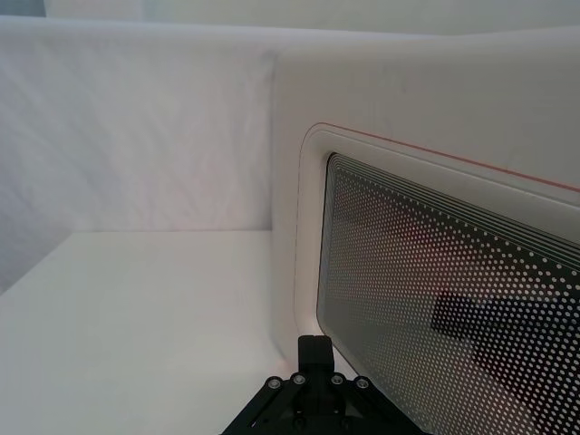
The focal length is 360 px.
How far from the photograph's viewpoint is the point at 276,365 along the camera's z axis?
12.69 inches

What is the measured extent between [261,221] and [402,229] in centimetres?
43.1

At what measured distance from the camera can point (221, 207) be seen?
0.57 meters

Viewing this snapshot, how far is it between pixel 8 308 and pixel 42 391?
0.14 m

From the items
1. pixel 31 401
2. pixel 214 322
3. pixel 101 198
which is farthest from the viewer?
pixel 101 198

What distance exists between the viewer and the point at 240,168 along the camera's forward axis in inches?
21.53

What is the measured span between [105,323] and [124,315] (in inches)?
0.75

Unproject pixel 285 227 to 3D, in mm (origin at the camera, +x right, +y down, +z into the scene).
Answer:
(-6, 7, 266)

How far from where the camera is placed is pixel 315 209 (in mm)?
239

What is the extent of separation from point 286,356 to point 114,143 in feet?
1.27

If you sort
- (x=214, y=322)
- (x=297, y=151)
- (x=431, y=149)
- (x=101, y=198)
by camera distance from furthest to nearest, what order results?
(x=101, y=198), (x=214, y=322), (x=297, y=151), (x=431, y=149)

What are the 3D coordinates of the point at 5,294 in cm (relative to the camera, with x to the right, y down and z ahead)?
(-32.2, 8.7, 39.9)

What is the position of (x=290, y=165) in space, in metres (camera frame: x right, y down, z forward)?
(-0.002, -0.036, 0.246)

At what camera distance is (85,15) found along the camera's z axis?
504 mm

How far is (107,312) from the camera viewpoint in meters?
0.38

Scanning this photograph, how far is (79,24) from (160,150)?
18.1cm

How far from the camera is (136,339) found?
1.144ft

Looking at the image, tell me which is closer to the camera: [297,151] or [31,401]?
[297,151]

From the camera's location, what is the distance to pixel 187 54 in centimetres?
47.0

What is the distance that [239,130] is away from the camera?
0.52 metres

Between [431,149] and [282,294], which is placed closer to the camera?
[431,149]

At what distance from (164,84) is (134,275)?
25.6 cm

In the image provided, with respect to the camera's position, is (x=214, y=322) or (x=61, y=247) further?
(x=61, y=247)
